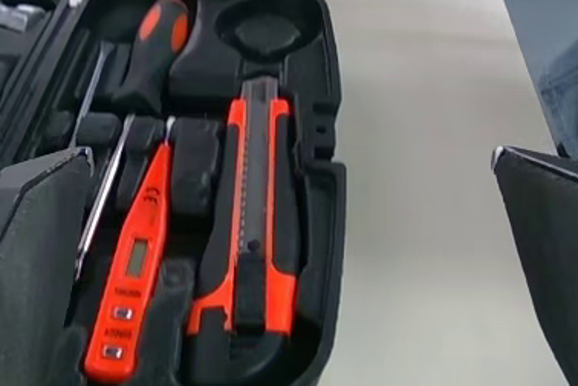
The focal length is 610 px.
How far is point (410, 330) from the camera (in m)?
0.23
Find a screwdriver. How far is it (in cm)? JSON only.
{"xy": [112, 354], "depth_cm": 19.9}
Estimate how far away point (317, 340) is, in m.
0.21
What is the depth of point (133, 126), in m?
0.28
